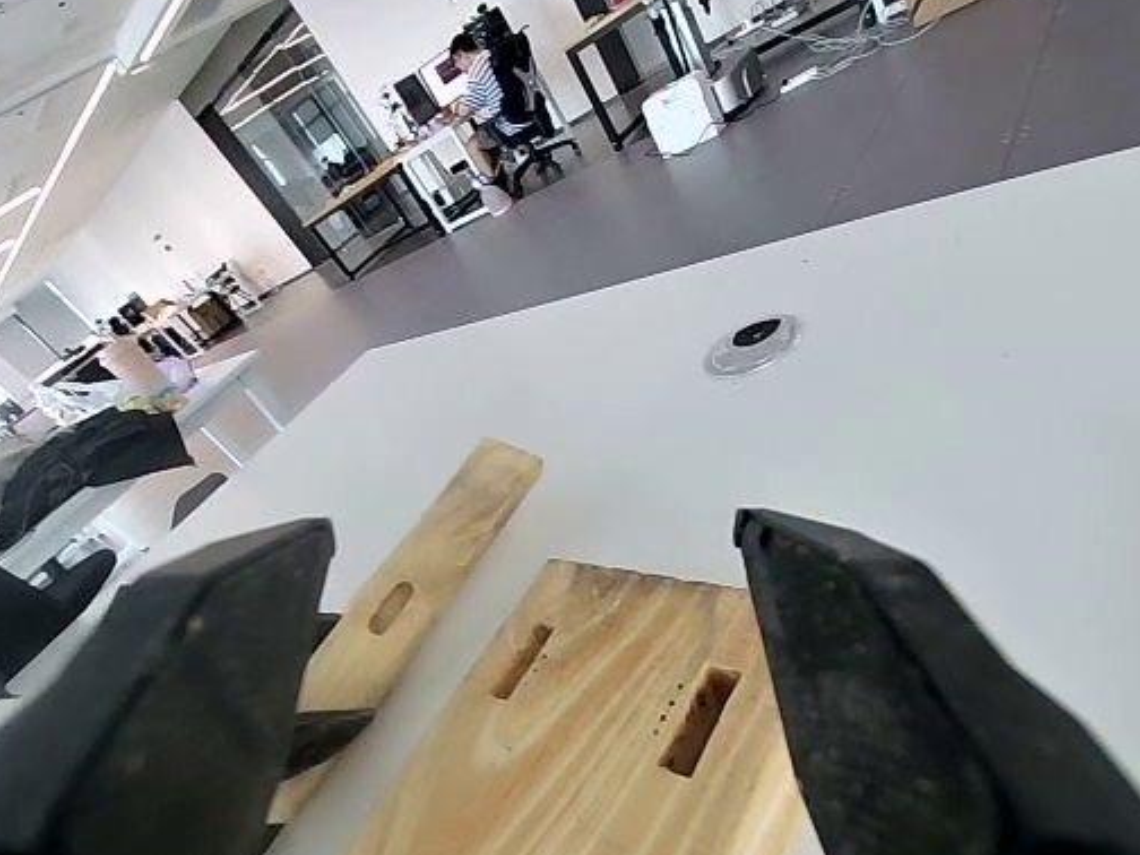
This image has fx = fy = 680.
Estimate the physical length of the board at (408, 593) from the picture.
=> That's around 178mm.
Tell me how wide the board at (408, 593) is.
=> Looks like 41mm.
